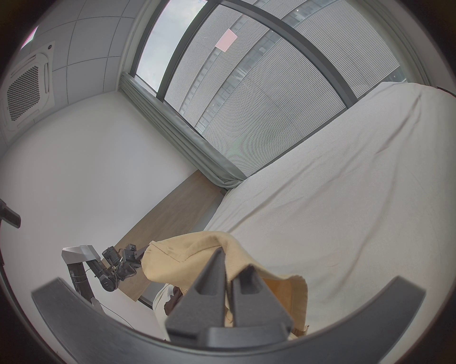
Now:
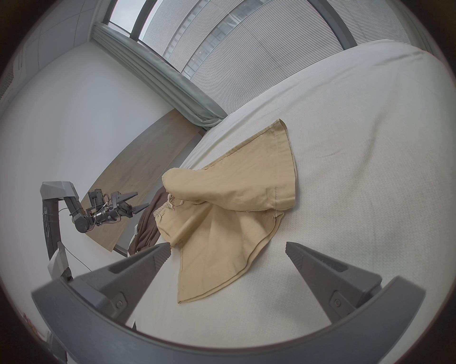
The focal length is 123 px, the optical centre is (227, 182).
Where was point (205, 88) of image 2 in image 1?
[225, 153]
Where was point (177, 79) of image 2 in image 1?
[201, 145]
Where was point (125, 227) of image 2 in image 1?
[151, 281]
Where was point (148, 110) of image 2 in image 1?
[175, 171]
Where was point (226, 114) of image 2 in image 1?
[245, 177]
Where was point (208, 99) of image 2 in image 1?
[229, 163]
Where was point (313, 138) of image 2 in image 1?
[324, 249]
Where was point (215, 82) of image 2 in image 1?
[234, 148]
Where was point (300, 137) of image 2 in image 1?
[316, 245]
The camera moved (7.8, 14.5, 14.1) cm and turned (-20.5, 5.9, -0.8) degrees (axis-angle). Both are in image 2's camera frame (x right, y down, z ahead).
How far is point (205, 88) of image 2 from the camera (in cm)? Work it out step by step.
In image 1: (225, 153)
Lens distortion: too large to triangulate
Depth: about 107.3 cm
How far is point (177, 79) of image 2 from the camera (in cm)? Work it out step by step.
In image 1: (201, 145)
Lens distortion: too large to triangulate
Depth: about 93.6 cm
